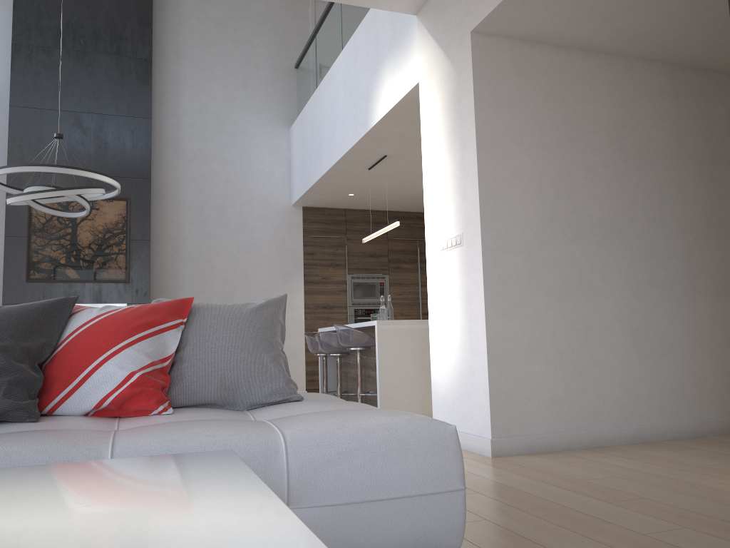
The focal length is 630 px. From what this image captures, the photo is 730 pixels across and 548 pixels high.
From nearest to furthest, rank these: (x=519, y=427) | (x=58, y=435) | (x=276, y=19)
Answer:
(x=58, y=435), (x=519, y=427), (x=276, y=19)

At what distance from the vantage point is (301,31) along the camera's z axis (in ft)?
28.4

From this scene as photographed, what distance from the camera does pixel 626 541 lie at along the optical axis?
1976 mm

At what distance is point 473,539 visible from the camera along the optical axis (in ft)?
6.71

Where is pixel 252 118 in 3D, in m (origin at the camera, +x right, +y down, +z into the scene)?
(-1.47, -2.04, 8.27)

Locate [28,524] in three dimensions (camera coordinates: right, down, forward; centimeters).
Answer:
(-37, 28, 69)

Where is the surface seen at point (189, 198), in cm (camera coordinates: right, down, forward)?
(-218, -94, 788)

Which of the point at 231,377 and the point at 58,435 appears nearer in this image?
the point at 58,435

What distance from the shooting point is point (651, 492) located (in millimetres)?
2599

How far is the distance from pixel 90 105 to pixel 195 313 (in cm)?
596

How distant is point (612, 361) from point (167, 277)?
5.47 metres

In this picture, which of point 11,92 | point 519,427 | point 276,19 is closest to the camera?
point 519,427

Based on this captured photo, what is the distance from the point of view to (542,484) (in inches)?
111

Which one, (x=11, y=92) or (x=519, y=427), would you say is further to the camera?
(x=11, y=92)

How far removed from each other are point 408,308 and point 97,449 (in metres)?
7.30

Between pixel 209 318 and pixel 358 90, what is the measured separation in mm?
3960

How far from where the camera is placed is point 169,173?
308 inches

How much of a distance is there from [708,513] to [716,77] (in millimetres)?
3380

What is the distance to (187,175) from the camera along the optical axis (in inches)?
311

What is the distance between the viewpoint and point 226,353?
2.23m

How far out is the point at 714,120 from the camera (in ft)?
14.5

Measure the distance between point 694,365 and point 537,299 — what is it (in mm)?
1241

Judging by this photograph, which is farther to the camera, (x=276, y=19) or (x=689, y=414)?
(x=276, y=19)
